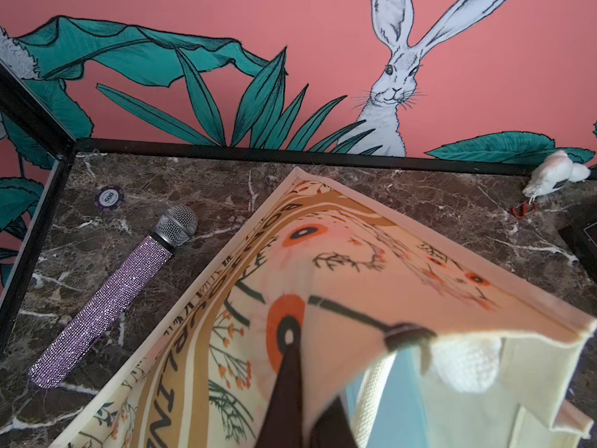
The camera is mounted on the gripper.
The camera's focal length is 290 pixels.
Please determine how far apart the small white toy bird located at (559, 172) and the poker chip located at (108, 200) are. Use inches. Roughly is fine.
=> approximately 29 inches
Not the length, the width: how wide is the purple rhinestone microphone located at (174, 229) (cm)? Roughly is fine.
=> approximately 4 centimeters
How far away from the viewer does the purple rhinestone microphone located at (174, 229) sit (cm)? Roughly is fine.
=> approximately 39 centimeters
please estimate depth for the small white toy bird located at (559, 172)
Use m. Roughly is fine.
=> approximately 0.48 meters
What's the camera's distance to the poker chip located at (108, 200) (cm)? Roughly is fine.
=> approximately 45 centimeters
